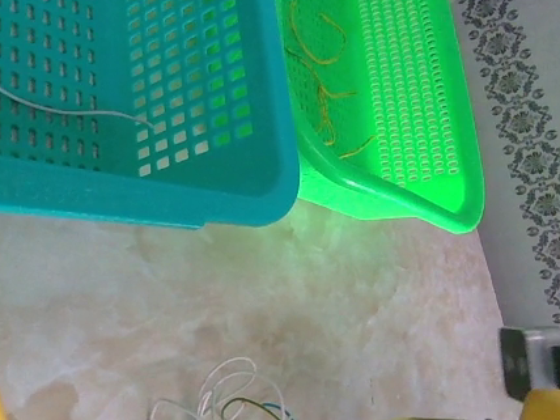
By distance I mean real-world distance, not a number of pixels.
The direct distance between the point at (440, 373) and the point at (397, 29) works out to 0.35 meters.
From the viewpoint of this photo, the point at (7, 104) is 0.25 meters away.
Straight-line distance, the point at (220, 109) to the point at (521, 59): 0.61 meters.
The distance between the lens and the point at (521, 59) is 0.73 meters.
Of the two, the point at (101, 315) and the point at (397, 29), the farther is the point at (397, 29).
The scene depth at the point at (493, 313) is 0.65 meters.
